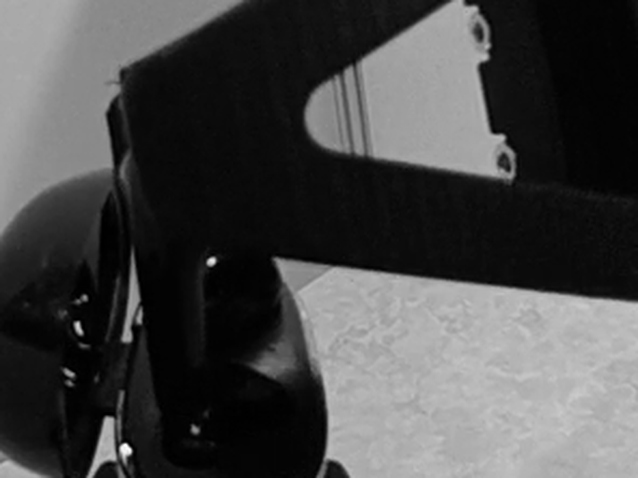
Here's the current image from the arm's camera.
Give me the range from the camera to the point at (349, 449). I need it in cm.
~60.7 centimeters
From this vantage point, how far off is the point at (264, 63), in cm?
~5.8 centimeters
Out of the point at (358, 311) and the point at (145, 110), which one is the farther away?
the point at (358, 311)
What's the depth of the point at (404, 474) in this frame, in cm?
~56.6 centimeters
